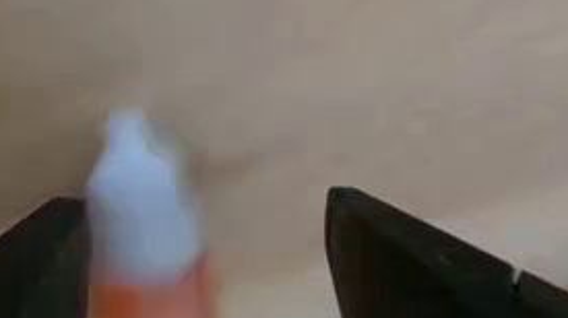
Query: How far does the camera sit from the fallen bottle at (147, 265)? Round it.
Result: 5 in.
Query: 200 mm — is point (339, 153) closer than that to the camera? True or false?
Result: True.
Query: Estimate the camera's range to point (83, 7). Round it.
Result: 4 in.
